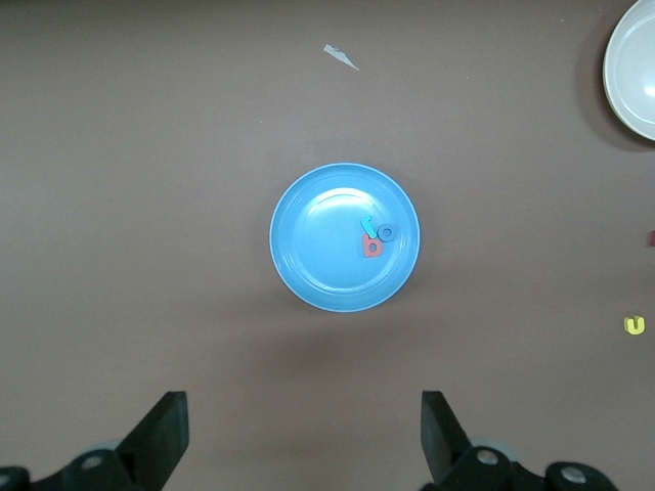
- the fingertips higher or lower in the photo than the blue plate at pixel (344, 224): lower
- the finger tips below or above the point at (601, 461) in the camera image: above
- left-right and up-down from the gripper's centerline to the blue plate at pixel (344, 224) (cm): right 2.8 and up 6.4
